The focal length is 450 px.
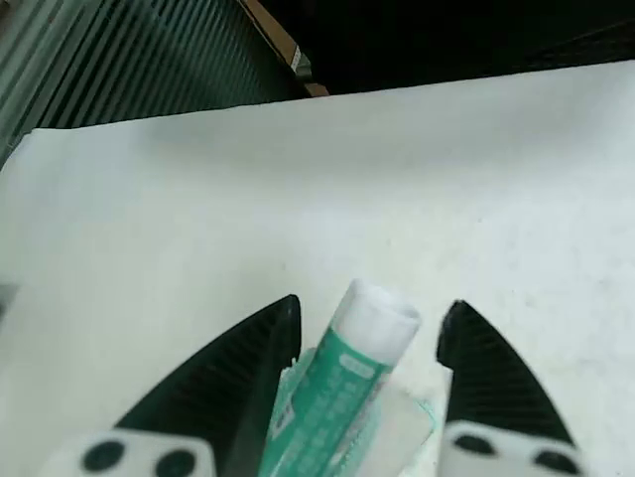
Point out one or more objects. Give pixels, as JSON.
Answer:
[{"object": "green-and-white tube", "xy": [347, 374]}]

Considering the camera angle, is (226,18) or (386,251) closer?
(386,251)

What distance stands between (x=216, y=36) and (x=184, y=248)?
0.754 metres

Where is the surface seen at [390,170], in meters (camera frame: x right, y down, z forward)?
(0.057, -0.062, 0.407)

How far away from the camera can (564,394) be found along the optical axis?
29.0cm

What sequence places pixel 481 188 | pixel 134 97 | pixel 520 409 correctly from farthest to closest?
pixel 134 97, pixel 481 188, pixel 520 409

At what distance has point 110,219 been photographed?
0.508 meters

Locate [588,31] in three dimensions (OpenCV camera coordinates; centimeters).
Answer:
(25.1, -19.9, 43.0)

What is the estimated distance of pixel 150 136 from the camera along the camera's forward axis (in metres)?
0.542

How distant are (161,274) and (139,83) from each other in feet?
1.815

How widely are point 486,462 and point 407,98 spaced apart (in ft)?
1.323

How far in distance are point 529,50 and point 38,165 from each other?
61.5cm

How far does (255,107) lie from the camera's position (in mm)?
500

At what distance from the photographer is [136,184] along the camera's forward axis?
1.697 ft

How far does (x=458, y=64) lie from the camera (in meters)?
0.480

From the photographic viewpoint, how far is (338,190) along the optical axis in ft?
1.370

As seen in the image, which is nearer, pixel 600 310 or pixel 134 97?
pixel 600 310

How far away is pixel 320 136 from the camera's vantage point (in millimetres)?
452
